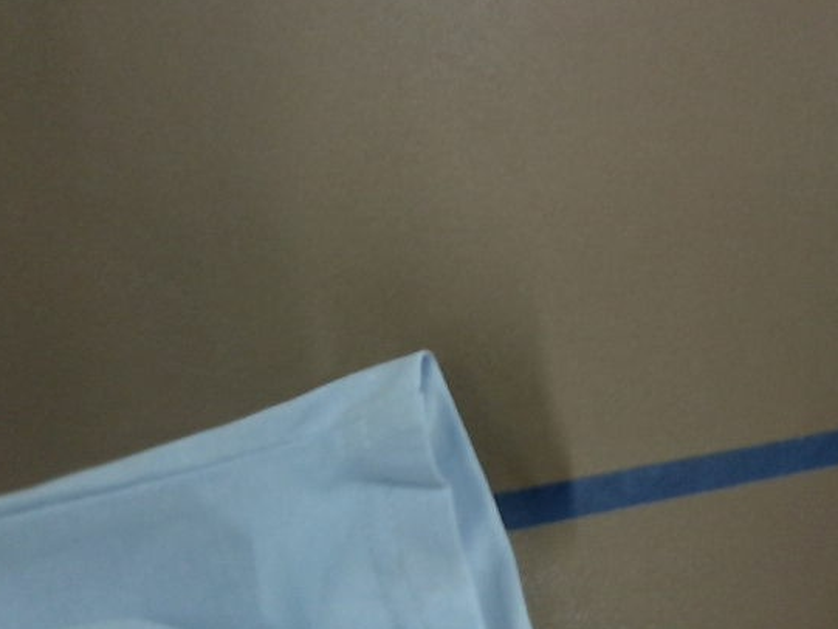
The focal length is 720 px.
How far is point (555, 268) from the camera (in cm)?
18.6
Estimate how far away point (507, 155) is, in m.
0.185
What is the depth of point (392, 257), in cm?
17.6
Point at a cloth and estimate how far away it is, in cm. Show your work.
Location: (335, 512)
Edges: (14, 493), (490, 493)
Apparent span = 490 − 14 = 476 px
True span ≈ 10.5 cm
Distance from the camera = focal length × true span / apparent span = 720 × 10.5 / 476 = 15.9 cm
